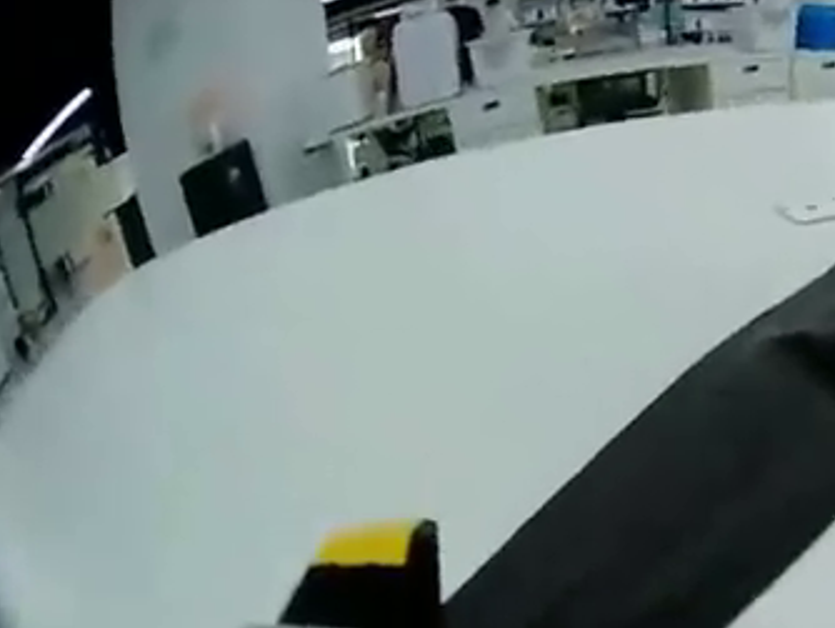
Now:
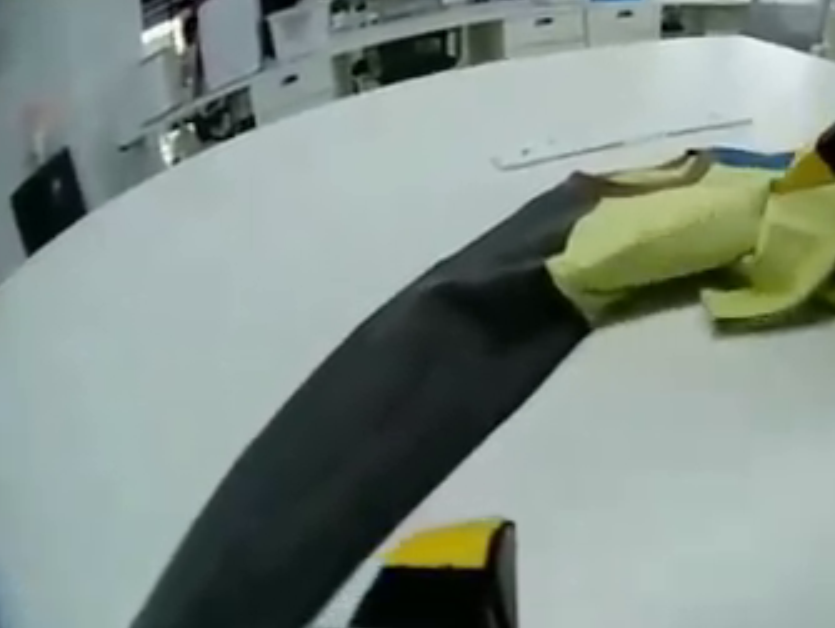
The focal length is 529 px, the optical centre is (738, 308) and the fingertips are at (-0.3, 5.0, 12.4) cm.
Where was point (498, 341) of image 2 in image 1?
out of view
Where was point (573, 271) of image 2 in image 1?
out of view
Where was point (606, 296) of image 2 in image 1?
out of view
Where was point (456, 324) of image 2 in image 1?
[805, 375]
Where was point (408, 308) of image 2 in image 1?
[751, 357]
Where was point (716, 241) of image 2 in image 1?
out of view
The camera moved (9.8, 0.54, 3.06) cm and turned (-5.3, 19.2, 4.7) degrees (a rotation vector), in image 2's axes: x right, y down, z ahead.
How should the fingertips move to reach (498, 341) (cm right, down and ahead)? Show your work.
Same point in image 1: out of view, so can't triangulate
Estimated depth ≈ 26.3 cm
Right of the camera ≈ -12.9 cm
Down from the camera ≈ 1.8 cm
From the fingertips = (right, down, depth) - fingertips = (-12.9, 1.8, 26.3) - (-0.3, 5.0, 12.4) = (-12.6, -3.2, 13.9) cm
Between the fingers? no
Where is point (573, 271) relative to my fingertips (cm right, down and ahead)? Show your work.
Same point in image 1: out of view, so can't triangulate
Estimated depth ≈ 27.8 cm
Right of the camera ≈ -9.0 cm
Down from the camera ≈ -2.0 cm
From the fingertips = (right, down, depth) - fingertips = (-9.0, -2.0, 27.8) - (-0.3, 5.0, 12.4) = (-8.7, -7.0, 15.4) cm
Between the fingers? no
